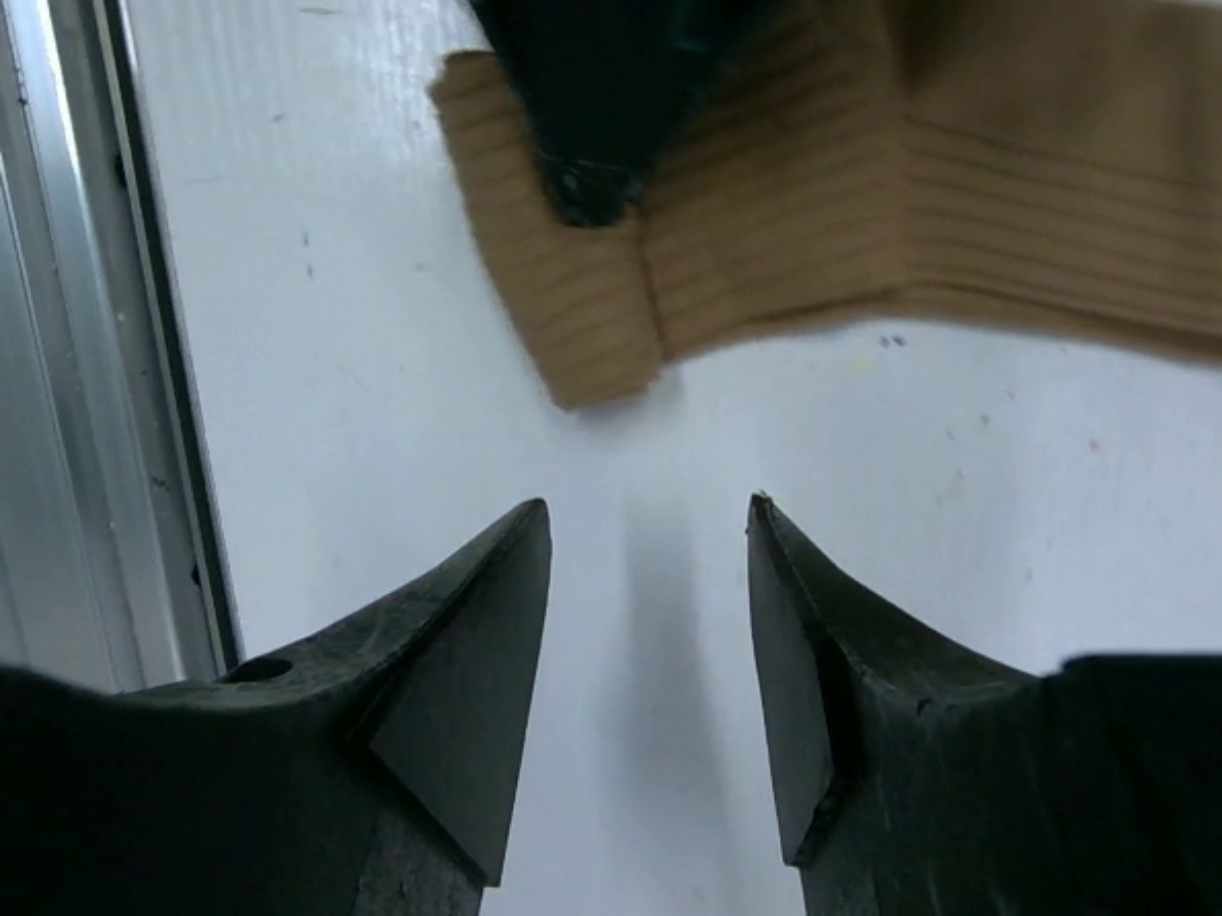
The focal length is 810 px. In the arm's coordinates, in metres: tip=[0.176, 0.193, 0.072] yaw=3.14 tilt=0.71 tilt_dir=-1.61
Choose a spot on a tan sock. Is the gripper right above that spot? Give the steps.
Tan sock: at (970, 130)
Spot straight below the gripper: (648, 449)
Offset right in the picture ~ 0.077 m
Offset up in the picture ~ 0.078 m
Picture right, in the arm's axes = (cos(yaw), sin(yaw)) = (cos(3.14), sin(3.14)) = (-1.000, 0.002)
Picture up, in the arm's axes = (-sin(yaw), cos(yaw)) = (-0.002, -1.000)
Move = offset right * picture right + offset up * picture up = 0.077 * (-1.000, 0.002) + 0.078 * (-0.002, -1.000) = (-0.077, -0.078) m
New position = tip + move = (0.176, 0.193) + (-0.077, -0.078) = (0.099, 0.115) m
Distance to move = sqrt((-0.077)**2 + (-0.078)**2) = 0.110 m
Lined up (within 0.02 m)? 0.110 >= 0.02, so no
